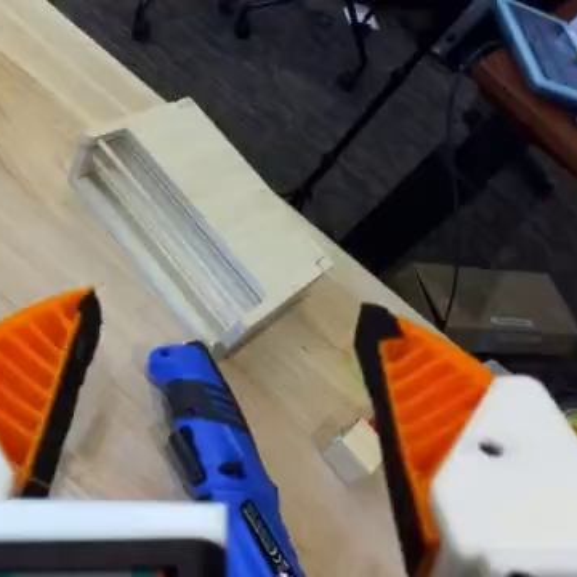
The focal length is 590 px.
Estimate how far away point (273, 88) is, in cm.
216.4
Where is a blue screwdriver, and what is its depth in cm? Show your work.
Position in the image: (209, 433)
Opposite edges: (186, 482), (256, 450)
Span in the image = sqrt((256 - 186)^2 + (482 - 450)^2) = 77 px
Real span ≈ 4.6 cm
Distance = focal length * real span / span in the image = 590 * 4.6 / 77 = 35.2 cm
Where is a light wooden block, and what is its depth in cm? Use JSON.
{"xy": [201, 217], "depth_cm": 42.1}
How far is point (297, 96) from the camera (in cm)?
220.5
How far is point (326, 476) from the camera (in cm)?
41.6
